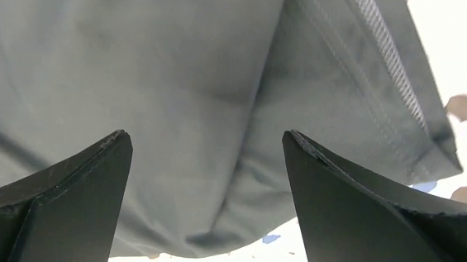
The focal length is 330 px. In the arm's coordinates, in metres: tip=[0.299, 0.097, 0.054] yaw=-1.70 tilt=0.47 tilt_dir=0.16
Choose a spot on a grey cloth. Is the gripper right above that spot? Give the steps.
Grey cloth: at (194, 22)
Spot straight below the gripper: (218, 95)
Gap right in the image ≈ -0.013 m
Gap up in the image ≈ 0.043 m
Image right, in the arm's axes = (cos(yaw), sin(yaw)) = (cos(-1.70), sin(-1.70)) = (-0.129, -0.992)
Image up, in the arm's axes = (-sin(yaw), cos(yaw)) = (0.992, -0.129)
Move = gap right × image right + gap up × image up = -0.013 × (-0.129, -0.992) + 0.043 × (0.992, -0.129) = (0.044, 0.007) m
New position = tip + move = (0.299, 0.097) + (0.044, 0.007) = (0.343, 0.104) m
Distance to move = √(0.044² + 0.007²) = 0.045 m
Lined up (within 0.02 m)? 0.045 ≥ 0.02, so no
